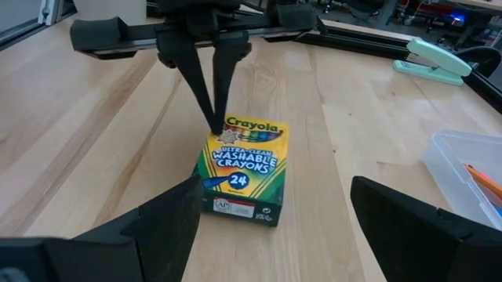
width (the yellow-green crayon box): 2.7in.
